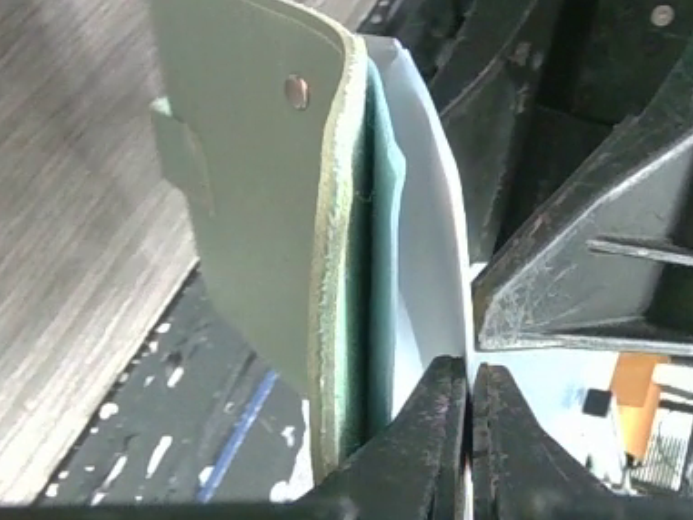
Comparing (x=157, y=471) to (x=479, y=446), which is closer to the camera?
(x=479, y=446)

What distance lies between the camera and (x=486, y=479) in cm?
8.4

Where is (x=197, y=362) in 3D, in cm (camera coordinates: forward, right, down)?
(28.5, -5.0, 3.6)

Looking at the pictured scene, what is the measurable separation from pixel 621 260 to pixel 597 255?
0.037ft

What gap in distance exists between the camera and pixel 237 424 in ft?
1.006

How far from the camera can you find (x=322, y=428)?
13.2 centimetres

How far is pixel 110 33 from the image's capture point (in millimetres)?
238

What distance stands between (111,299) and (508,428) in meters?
0.176

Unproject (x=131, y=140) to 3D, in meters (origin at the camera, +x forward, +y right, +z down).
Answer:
(0.250, -0.063, -0.036)

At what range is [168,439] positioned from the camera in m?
0.278

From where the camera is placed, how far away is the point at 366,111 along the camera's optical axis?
130mm

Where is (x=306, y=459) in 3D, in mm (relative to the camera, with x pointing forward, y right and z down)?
(345, -16, 86)

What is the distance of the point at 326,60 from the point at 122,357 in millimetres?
153

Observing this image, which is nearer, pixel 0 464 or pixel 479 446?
pixel 479 446

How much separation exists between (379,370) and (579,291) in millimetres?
59

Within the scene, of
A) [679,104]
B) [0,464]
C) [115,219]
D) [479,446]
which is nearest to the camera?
[479,446]

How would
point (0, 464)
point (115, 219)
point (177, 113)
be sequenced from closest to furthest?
point (177, 113) < point (0, 464) < point (115, 219)

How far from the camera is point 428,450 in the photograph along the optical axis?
0.093 m

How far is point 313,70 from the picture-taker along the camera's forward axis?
14.0 cm

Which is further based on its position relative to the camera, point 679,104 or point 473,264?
point 473,264

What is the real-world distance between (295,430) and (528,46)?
0.630ft

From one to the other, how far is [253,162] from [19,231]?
8.4 centimetres

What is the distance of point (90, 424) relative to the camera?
0.250 m
